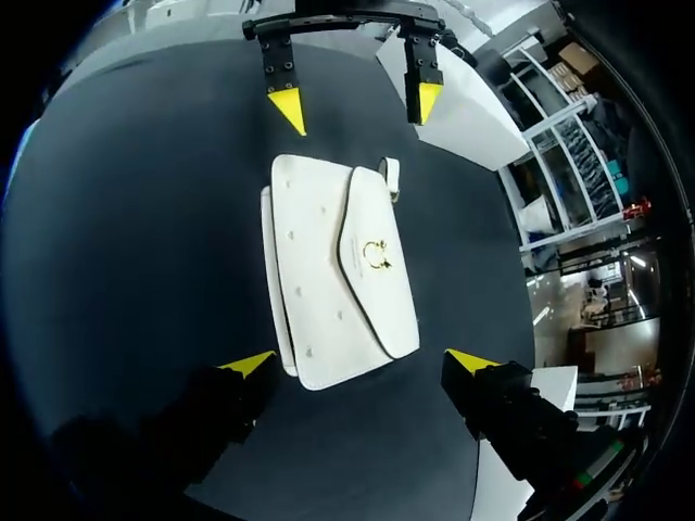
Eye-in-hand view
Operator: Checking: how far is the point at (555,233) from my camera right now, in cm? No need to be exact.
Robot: 165 centimetres
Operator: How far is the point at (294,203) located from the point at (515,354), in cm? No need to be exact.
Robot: 53 centimetres
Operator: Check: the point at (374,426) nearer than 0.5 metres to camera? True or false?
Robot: true
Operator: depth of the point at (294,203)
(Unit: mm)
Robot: 179 millimetres
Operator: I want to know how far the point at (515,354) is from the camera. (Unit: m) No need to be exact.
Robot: 0.41 metres
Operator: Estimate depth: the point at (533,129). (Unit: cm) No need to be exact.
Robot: 161 centimetres
